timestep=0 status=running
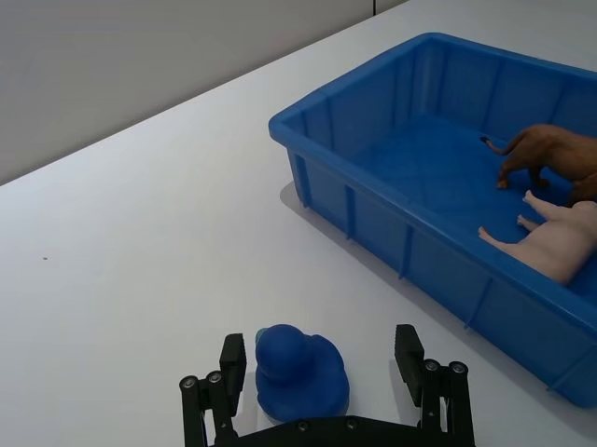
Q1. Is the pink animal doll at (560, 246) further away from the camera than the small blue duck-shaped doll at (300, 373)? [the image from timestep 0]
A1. Yes

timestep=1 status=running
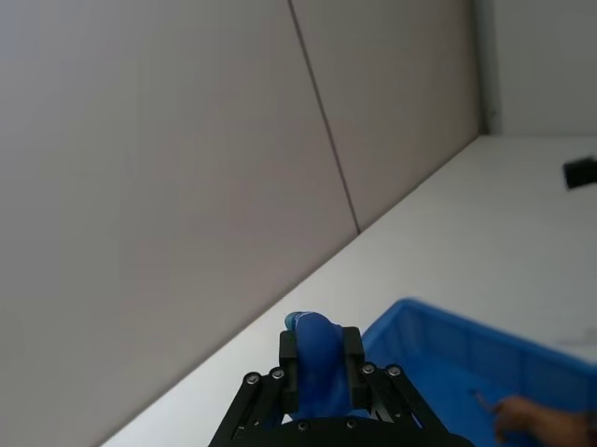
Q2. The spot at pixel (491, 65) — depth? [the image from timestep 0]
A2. 26.8 cm

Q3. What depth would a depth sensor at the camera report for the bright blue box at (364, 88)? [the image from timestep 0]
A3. 26.6 cm

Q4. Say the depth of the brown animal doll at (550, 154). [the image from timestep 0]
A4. 22.5 cm

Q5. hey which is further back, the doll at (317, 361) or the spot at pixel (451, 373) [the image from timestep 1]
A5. The spot at pixel (451, 373)

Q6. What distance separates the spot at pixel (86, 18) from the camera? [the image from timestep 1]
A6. 34.3 cm

